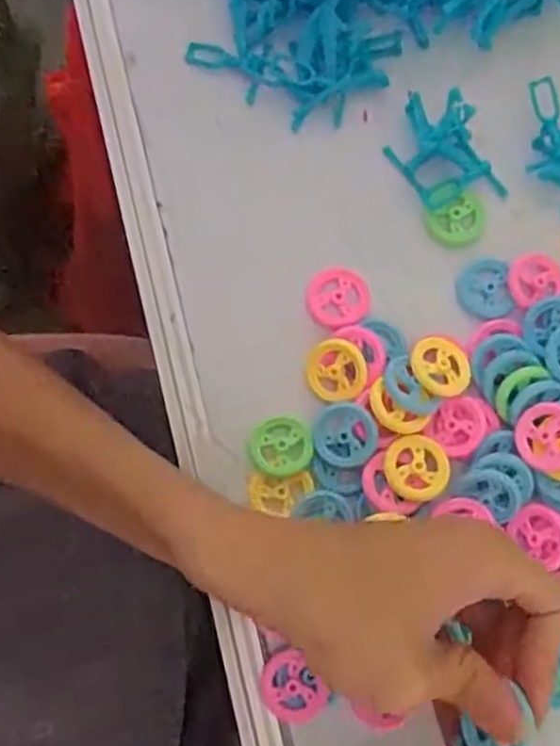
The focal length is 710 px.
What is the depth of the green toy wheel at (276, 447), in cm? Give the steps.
Edges: (246, 447), (314, 447)
Real size: about 3.1 cm
Size in the image = 314 - 246 = 68 px
Distance from the camera = focal length * real size / size in the image = 710 * 3.1 / 68 = 32.4 cm
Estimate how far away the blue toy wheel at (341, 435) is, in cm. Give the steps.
Edges: (345, 402), (345, 469)
Real size: about 3.1 cm
Size in the image = 469 - 402 = 67 px
Distance from the camera = focal length * real size / size in the image = 710 * 3.1 / 67 = 32.9 cm
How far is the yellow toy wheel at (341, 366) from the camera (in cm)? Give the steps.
Edges: (337, 336), (337, 403)
Real size: about 3.1 cm
Size in the image = 403 - 336 = 67 px
Distance from the camera = focal length * real size / size in the image = 710 * 3.1 / 67 = 32.9 cm
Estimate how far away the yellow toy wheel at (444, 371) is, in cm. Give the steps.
Edges: (440, 335), (440, 399)
Real size: about 2.9 cm
Size in the image = 399 - 335 = 64 px
Distance from the camera = focal length * real size / size in the image = 710 * 2.9 / 64 = 32.2 cm
